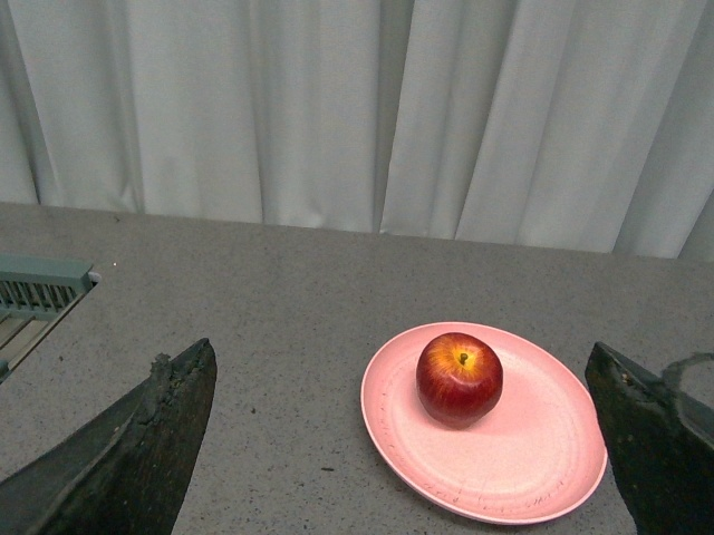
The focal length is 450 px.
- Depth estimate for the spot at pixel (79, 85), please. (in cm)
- 67.1 cm.
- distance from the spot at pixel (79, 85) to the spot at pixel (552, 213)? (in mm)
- 762 mm.
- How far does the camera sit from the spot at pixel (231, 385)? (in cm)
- 45.9 cm.
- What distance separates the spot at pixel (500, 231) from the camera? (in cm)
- 73.2 cm.
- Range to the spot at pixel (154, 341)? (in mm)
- 507 mm.
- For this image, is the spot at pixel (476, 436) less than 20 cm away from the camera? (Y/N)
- N.
